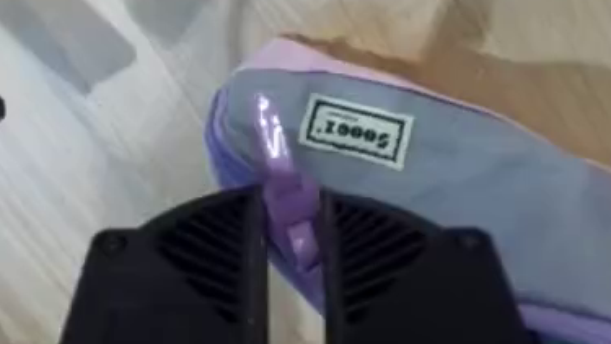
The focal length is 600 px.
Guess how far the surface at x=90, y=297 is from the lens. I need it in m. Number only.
0.127

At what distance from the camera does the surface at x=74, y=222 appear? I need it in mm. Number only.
348

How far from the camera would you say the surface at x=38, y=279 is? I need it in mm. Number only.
378

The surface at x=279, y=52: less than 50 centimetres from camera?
yes

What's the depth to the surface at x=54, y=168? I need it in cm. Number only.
33.3

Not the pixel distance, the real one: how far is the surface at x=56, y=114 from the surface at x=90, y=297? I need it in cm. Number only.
21.7

